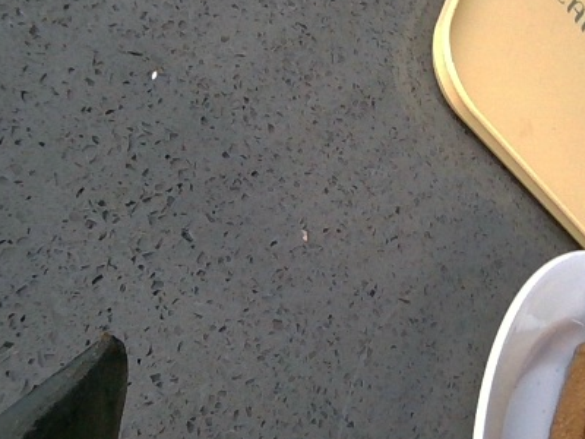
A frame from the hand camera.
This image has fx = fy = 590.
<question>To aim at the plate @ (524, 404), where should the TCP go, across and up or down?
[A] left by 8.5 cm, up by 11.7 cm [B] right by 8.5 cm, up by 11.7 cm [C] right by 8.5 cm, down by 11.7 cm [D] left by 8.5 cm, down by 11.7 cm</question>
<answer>[C]</answer>
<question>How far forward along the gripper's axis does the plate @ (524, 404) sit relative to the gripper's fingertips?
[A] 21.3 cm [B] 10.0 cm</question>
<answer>[B]</answer>
